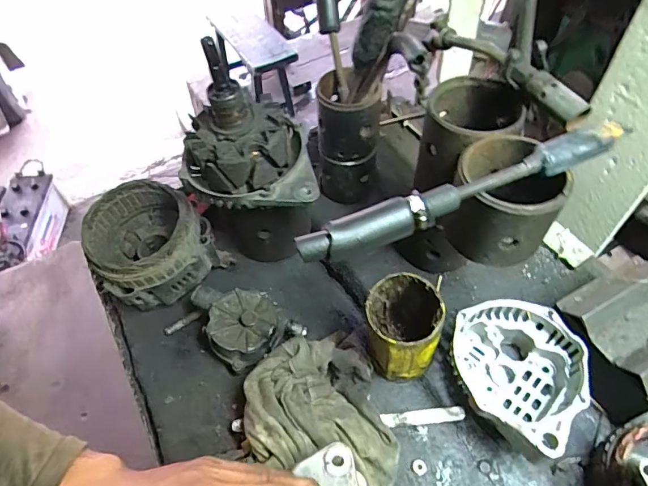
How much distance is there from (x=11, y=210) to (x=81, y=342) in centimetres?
80.2

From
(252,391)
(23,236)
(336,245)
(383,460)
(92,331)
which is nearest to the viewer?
(336,245)

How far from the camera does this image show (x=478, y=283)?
0.562 meters

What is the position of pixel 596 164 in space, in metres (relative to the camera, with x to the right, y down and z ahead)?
(0.401, -0.116, 0.650)

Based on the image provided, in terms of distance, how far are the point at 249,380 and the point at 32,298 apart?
1.506 m

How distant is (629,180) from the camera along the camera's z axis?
622 millimetres

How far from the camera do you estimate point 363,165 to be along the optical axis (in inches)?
23.45

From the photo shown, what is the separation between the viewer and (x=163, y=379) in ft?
1.714

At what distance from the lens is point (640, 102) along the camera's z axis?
1.832 ft

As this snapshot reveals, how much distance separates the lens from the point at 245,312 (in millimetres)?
495

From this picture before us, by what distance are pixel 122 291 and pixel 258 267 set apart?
0.564ft

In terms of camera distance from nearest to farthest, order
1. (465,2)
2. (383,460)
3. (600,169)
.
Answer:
(383,460) → (465,2) → (600,169)

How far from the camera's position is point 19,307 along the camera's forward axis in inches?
61.90

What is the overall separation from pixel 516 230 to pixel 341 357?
21.6 centimetres

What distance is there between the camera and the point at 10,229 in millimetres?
1838

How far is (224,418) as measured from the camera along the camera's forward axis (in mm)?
485

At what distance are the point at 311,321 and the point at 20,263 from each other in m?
1.719

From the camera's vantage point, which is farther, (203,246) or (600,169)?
(600,169)

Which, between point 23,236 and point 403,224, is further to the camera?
point 23,236

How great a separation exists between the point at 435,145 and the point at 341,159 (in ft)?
0.562

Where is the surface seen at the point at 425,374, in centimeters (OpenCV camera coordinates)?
(11.5, 14.8, 49.7)

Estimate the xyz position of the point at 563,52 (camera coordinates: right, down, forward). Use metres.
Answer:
(0.918, -0.731, 1.690)
